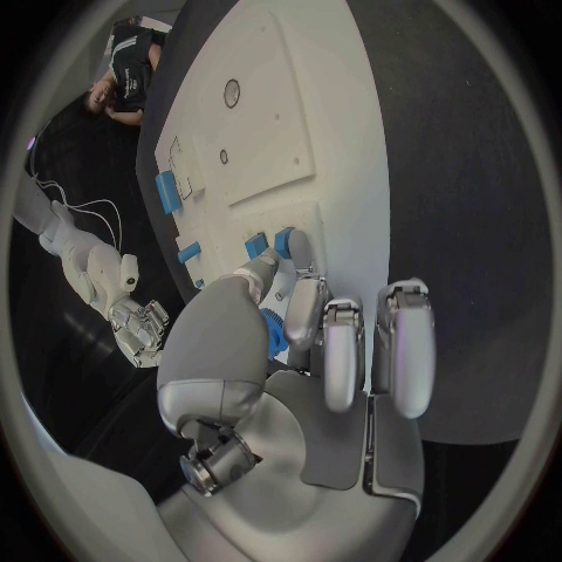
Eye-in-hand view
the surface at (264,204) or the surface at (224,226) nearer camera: The surface at (264,204).
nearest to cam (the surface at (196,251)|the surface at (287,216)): The surface at (287,216).
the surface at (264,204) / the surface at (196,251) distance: 0.158 meters.
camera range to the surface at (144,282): 0.759 meters.
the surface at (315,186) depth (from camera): 0.114 meters.
